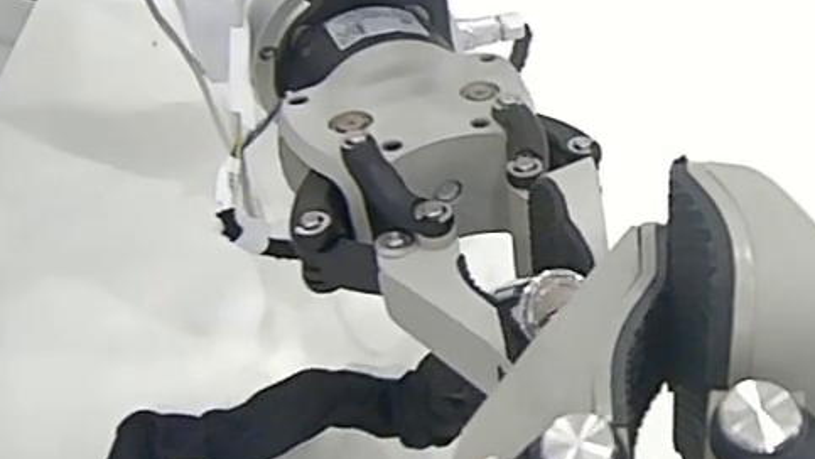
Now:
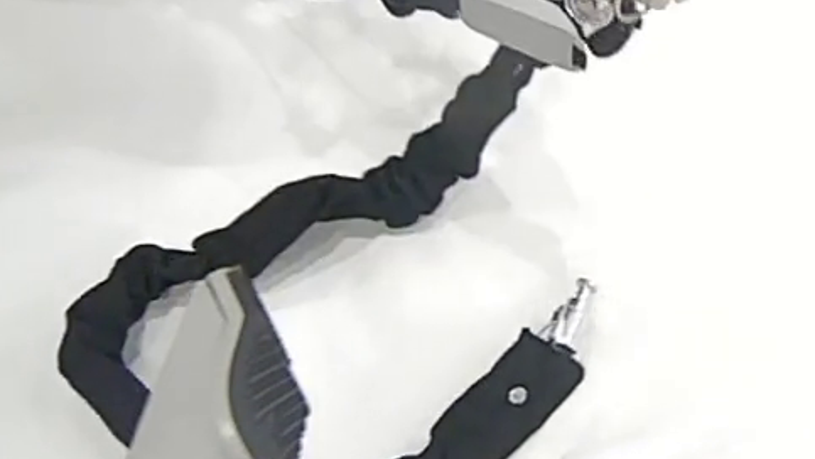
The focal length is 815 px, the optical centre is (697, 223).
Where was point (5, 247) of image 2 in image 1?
[75, 334]
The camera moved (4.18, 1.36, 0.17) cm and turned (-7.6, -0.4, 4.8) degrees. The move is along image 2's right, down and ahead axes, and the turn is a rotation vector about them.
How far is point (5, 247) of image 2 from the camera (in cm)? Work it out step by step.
Same point in image 1: (75, 334)
Lens distortion: too large to triangulate
Estimated depth ≈ 35.0 cm
